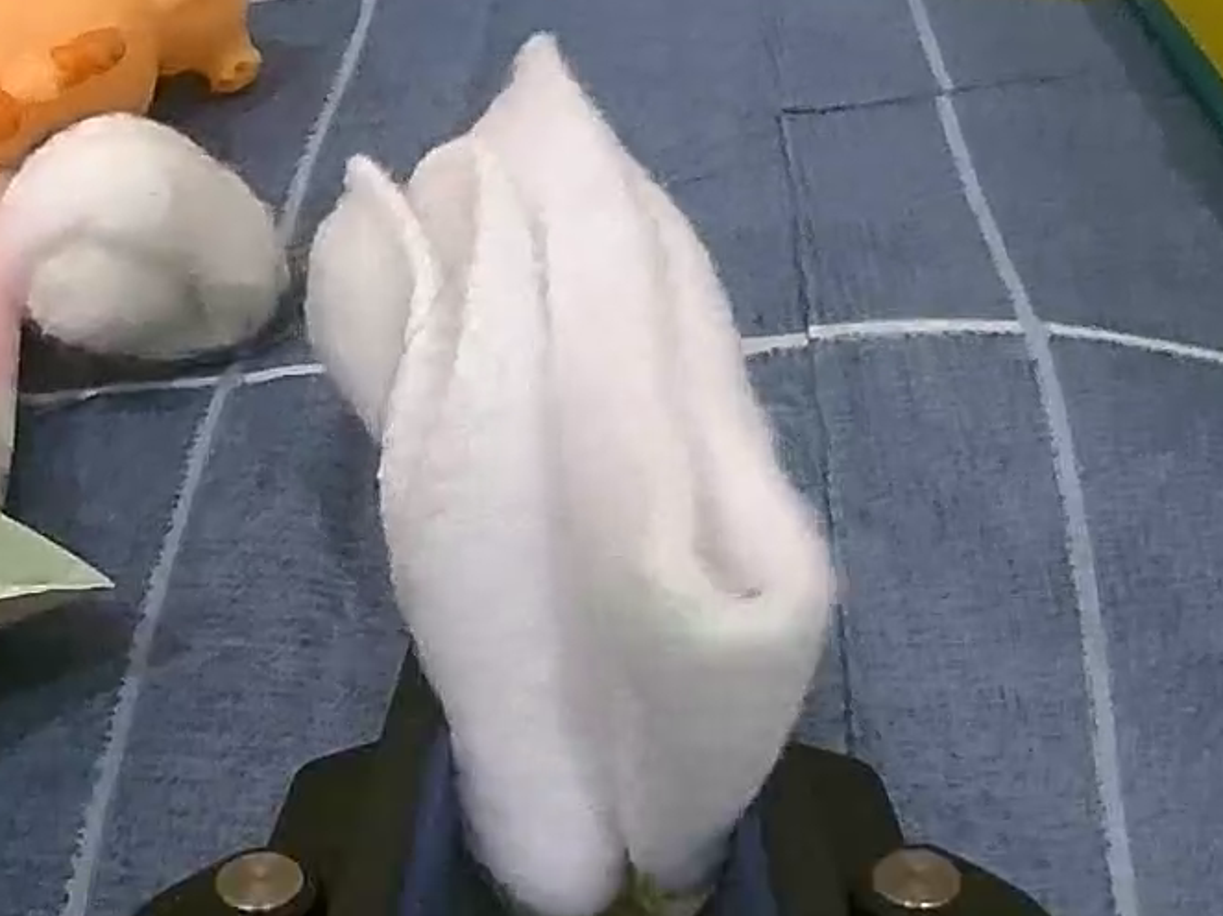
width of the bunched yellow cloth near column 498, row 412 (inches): Not in the image.
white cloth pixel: column 593, row 470
